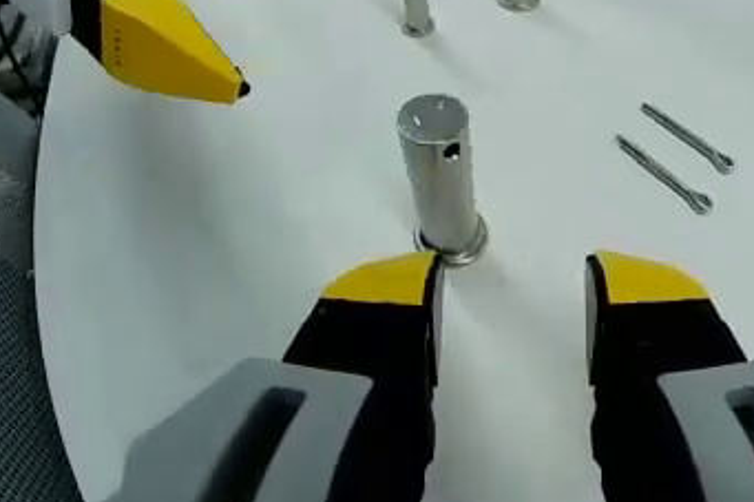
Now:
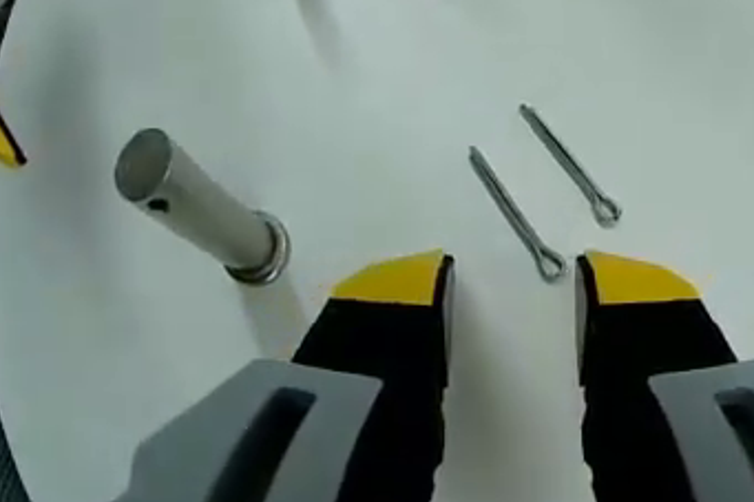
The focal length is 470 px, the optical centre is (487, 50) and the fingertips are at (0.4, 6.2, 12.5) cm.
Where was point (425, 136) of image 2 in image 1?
[574, 133]
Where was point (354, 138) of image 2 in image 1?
[516, 141]
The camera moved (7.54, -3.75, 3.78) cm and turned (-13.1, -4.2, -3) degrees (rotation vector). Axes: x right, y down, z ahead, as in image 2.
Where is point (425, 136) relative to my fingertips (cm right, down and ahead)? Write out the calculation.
In image 1: (574, 133)
Lens distortion: small
Without the rotation = (574, 133) rotated by (13.1, 4.2, 3) degrees = (607, 30)
Disparity in x = 607 - 425 = 182 px
Pixels from centre = 607 - 487 = 120 px
Depth = (focal length * move right - pixels from centre * move ahead) / disparity = (470 * 7.54 - 120 * 3.78) / 182 = (3543.8 - 453.6) / 182 = 3090.2 / 182 = 17.0 cm
Right of the camera = (x - centre x) * depth / focal length = (425 - 487) * 17.0 / 470 = -2.2 cm
Down from the camera = (y - centre y) * depth / focal length = (136 - 50) * 17.0 / 470 = 3.1 cm
From the fingertips = (right, down, depth) - fingertips = (-2.2, 3.1, 17.0) - (0.4, 6.2, 12.5) = (-2.6, -3.1, 4.5) cm
Between the fingers? no
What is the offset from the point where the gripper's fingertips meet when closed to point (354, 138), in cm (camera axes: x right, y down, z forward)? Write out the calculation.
In image 1: (516, 141)
Lens distortion: small
Without the rotation = (516, 141) rotated by (13.1, 4.2, 3) degrees = (548, 35)
Disparity in x = 548 - 354 = 194 px
Pixels from centre = 548 - 487 = 61 px
Depth = (focal length * move right - pixels from centre * move ahead) / disparity = (470 * 7.54 - 61 * 3.78) / 194 = (3543.8 - 230.58) / 194 = 3313.22 / 194 = 17.1 cm
Right of the camera ≈ -5.0 cm
Down from the camera ≈ 3.3 cm
From the fingertips = (right, down, depth) - fingertips = (-5.0, 3.3, 17.1) - (0.4, 6.2, 12.5) = (-5.4, -2.9, 4.6) cm
Between the fingers? no
